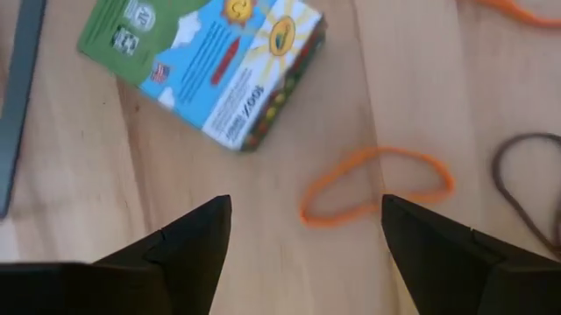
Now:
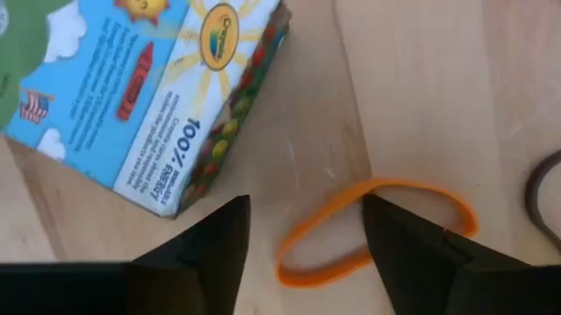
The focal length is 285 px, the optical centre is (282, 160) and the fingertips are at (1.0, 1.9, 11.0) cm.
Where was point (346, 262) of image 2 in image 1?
[354, 211]
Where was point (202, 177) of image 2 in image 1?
[257, 131]
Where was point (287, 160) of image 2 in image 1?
[316, 128]
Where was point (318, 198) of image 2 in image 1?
[336, 158]
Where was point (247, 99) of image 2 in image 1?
[293, 81]
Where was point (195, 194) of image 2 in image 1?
[252, 143]
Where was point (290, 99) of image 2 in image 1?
[322, 85]
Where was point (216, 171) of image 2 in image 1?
[266, 130]
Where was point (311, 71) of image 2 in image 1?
[337, 68]
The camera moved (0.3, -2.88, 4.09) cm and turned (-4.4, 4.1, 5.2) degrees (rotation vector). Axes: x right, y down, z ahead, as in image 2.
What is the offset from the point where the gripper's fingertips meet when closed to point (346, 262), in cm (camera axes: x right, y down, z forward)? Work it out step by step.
In image 1: (354, 211)
Lens distortion: small
With the camera's turn undone = (354, 211) rotated by (4.4, -4.1, -5.2) degrees = (335, 182)
Disparity in y = 182 − 262 = -80 px
Pixels from centre = 182 − 160 = 22 px
Depth = (focal length × move down − pixels from centre × move ahead) / disparity = (285 × (-2.88) − 22 × 4.09) / (-80) = (-820.8 − 89.98) / (-80) = -910.78 / (-80) = 11.4 cm
Right of the camera = (x − centre x) × depth / focal length = (346 − 282) × 11.4 / 285 = 2.6 cm
Down from the camera = (y − centre y) × depth / focal length = (262 − 160) × 11.4 / 285 = 4.1 cm
Offset = (right, down, depth) − fingertips = (2.6, 4.1, 11.4) − (1.0, 1.9, 11.0) = (1.6, 2.2, 0.4) cm
Is that point where the fingertips would close? no
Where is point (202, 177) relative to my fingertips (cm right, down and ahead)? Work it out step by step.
In image 1: (257, 131)
Lens distortion: small
With the camera's turn undone = (257, 131) rotated by (4.4, -4.1, -5.2) degrees = (232, 112)
Disparity in y = 112 − 177 = -65 px
Pixels from centre = 112 − 160 = -48 px
Depth = (focal length × move down − pixels from centre × move ahead) / disparity = (285 × (-2.88) − (-48) × 4.09) / (-65) = (-820.8 − (-196.32)) / (-65) = -624.48 / (-65) = 9.6 cm
Right of the camera = (x − centre x) × depth / focal length = (202 − 282) × 9.6 / 285 = -2.7 cm
Down from the camera = (y − centre y) × depth / focal length = (177 − 160) × 9.6 / 285 = 0.6 cm
Offset = (right, down, depth) − fingertips = (-2.7, 0.6, 9.6) − (1.0, 1.9, 11.0) = (-3.7, -1.3, -1.4) cm
Is that point where the fingertips would close? maybe
